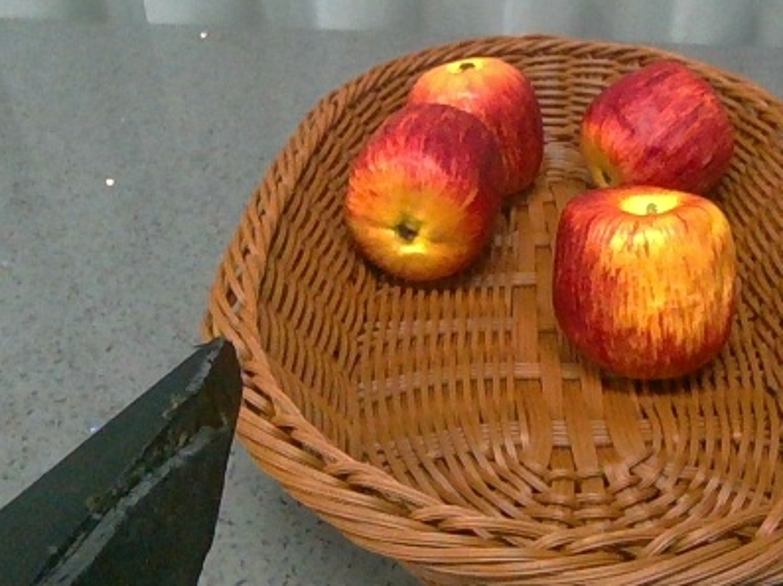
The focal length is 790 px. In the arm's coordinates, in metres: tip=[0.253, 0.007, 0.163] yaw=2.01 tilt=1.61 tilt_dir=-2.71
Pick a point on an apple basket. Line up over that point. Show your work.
Apple basket: at (576, 504)
Spot straight below the gripper: below the image
Gap right in the image ~ 0.023 m
Gap up in the image ~ 0.093 m
Image right, in the arm's axes = (cos(yaw), sin(yaw)) = (cos(2.01), sin(2.01)) = (-0.425, 0.905)
Image up, in the arm's axes = (-sin(yaw), cos(yaw)) = (-0.905, -0.425)
Move = gap right * image right + gap up * image up = 0.023 * (-0.425, 0.905) + 0.093 * (-0.905, -0.425) = (-0.094, -0.019) m
New position = tip + move = (0.253, 0.007) + (-0.094, -0.019) = (0.159, -0.012) m
Distance to move = sqrt((-0.094)**2 + (-0.019)**2) = 0.096 m
Already lined up (within 0.02 m)? 0.096 >= 0.02, so no
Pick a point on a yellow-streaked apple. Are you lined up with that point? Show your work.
Yellow-streaked apple: at (484, 85)
Spot straight below the gripper: below the image
Gap right in the image ~ -0.008 m
Gap up in the image ~ 0.271 m
Image right, in the arm's axes = (cos(yaw), sin(yaw)) = (cos(2.01), sin(2.01)) = (-0.425, 0.905)
Image up, in the arm's axes = (-sin(yaw), cos(yaw)) = (-0.905, -0.425)
Move = gap right * image right + gap up * image up = -0.008 * (-0.425, 0.905) + 0.271 * (-0.905, -0.425) = (-0.242, -0.122) m
New position = tip + move = (0.253, 0.007) + (-0.242, -0.122) = (0.011, -0.115) m
Distance to move = sqrt((-0.242)**2 + (-0.122)**2) = 0.271 m
Lined up (within 0.02 m)? 0.271 >= 0.02, so no
